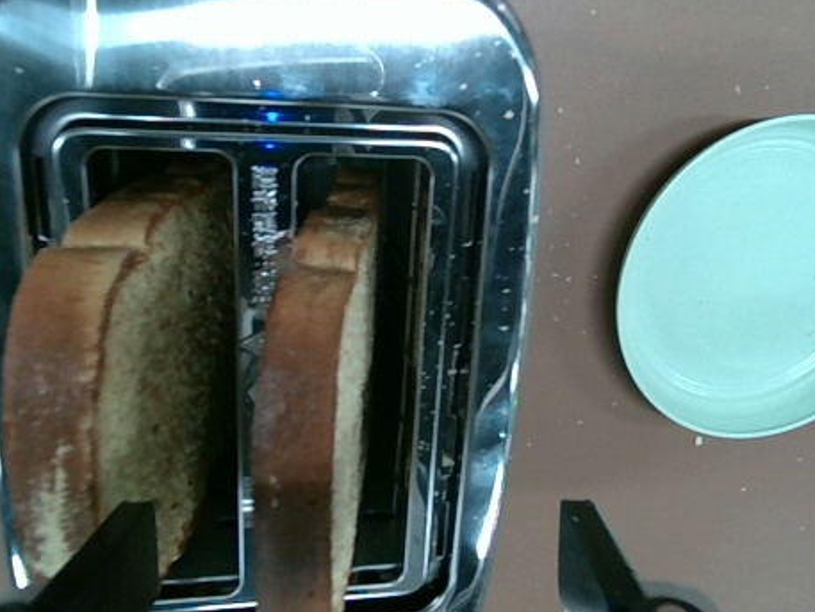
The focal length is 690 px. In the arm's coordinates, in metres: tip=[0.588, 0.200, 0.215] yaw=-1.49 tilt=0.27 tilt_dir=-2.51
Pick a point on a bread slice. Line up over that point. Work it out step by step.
Bread slice: pixel (320, 318)
Where the gripper would land: (356, 491)
Gap right in the picture ≈ -0.006 m
Gap up in the picture ≈ 0.048 m
Picture right, in the arm's axes = (cos(yaw), sin(yaw)) = (cos(-1.49), sin(-1.49)) = (0.081, -0.997)
Picture up, in the arm's axes = (-sin(yaw), cos(yaw)) = (0.997, 0.081)
Move = gap right · picture right + gap up · picture up = -0.006 · (0.081, -0.997) + 0.048 · (0.997, 0.081) = (0.047, 0.010) m
New position = tip + move = (0.588, 0.200) + (0.047, 0.010) = (0.635, 0.210) m
Length of the move = √(0.047² + 0.010²) = 0.048 m
Lined up already (within 0.02 m)? 0.048 ≥ 0.02, so no
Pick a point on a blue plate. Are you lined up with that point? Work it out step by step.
Blue plate: pixel (776, 273)
Where the gripper would land: (356, 491)
Gap right in the picture ≈ 0.274 m
Gap up in the picture ≈ -0.036 m, ignoring height (the point only appears above the landing spot because of the viewpoint)
Picture right, in the arm's axes = (cos(yaw), sin(yaw)) = (cos(-1.49), sin(-1.49)) = (0.081, -0.997)
Picture up, in the arm's axes = (-sin(yaw), cos(yaw)) = (0.997, 0.081)
Move = gap right · picture right + gap up · picture up = 0.274 · (0.081, -0.997) + (-0.036) · (0.997, 0.081) = (-0.014, -0.276) m
New position = tip + move = (0.588, 0.200) + (-0.014, -0.276) = (0.574, -0.076) m
Length of the move = √((-0.014)² + (-0.276)²) = 0.276 m
Lined up (within 0.02 m)? 0.276 ≥ 0.02, so no
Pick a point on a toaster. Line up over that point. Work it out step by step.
Toaster: pixel (284, 50)
Where the gripper would land: (356, 491)
Gap right in the picture ≈ -0.011 m
Gap up in the picture ≈ 0.105 m
Picture right, in the arm's axes = (cos(yaw), sin(yaw)) = (cos(-1.49), sin(-1.49)) = (0.081, -0.997)
Picture up, in the arm's axes = (-sin(yaw), cos(yaw)) = (0.997, 0.081)
Move = gap right · picture right + gap up · picture up = -0.011 · (0.081, -0.997) + 0.105 · (0.997, 0.081) = (0.104, 0.019) m
New position = tip + move = (0.588, 0.200) + (0.104, 0.019) = (0.692, 0.219) m
Length of the move = √(0.104² + 0.019²) = 0.106 m
Lined up already (within 0.02 m)? 0.106 ≥ 0.02, so no
